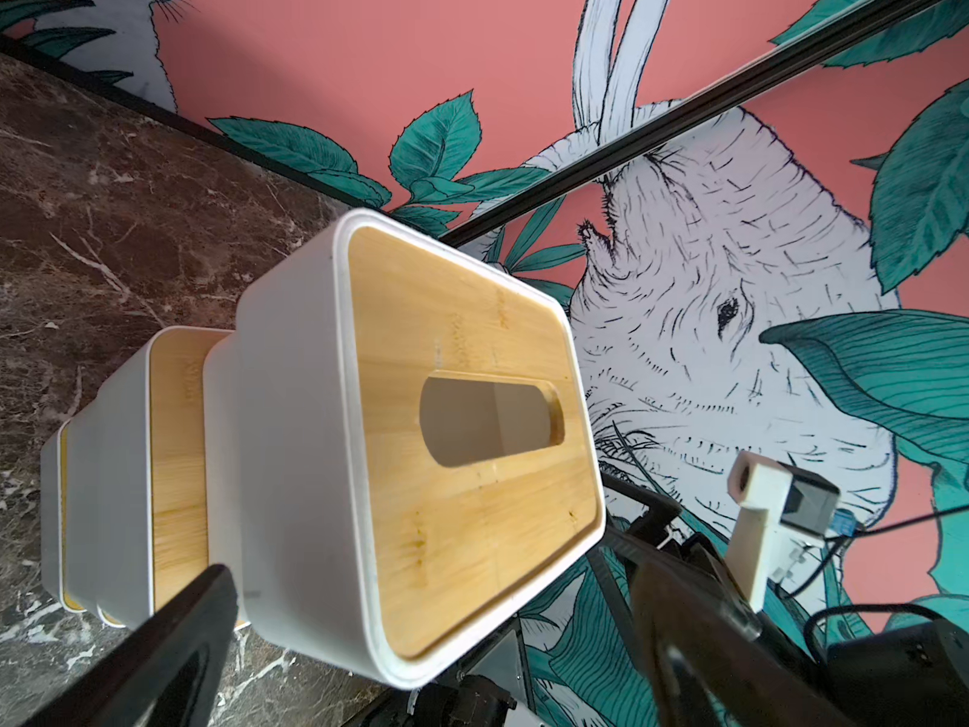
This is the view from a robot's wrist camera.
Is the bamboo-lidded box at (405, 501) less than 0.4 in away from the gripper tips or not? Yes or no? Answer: no
